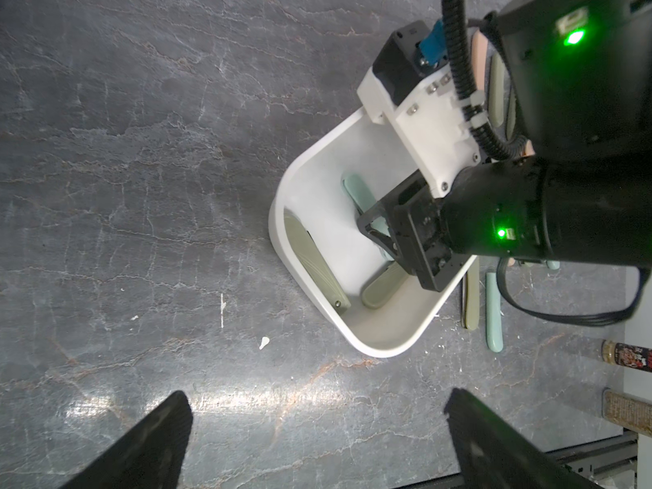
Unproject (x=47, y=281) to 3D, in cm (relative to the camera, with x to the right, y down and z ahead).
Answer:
(-17.9, 2.2, 16.8)

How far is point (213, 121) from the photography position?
0.220 metres

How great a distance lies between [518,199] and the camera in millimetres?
147

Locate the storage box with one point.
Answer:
[382, 334]

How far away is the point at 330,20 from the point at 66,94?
233mm

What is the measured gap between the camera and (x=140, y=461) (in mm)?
67

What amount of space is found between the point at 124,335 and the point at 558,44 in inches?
10.55

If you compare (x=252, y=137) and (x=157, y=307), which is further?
(x=252, y=137)

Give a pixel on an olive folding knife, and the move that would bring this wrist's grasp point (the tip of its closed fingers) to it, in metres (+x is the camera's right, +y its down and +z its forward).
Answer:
[313, 262], offset (-0.008, -0.037, 0.136)

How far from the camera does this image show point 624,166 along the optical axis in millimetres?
116

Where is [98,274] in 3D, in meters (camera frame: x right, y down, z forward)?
(-0.156, 0.019, 0.181)

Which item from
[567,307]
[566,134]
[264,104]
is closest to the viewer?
[566,134]

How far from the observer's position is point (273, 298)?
0.236 meters

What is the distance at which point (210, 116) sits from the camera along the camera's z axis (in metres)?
0.219

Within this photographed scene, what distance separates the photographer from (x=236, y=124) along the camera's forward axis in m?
0.228

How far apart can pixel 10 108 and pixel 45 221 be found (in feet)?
0.223

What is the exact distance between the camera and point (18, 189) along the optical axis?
0.539 feet

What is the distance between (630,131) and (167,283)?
0.831 feet

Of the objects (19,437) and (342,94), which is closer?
(19,437)
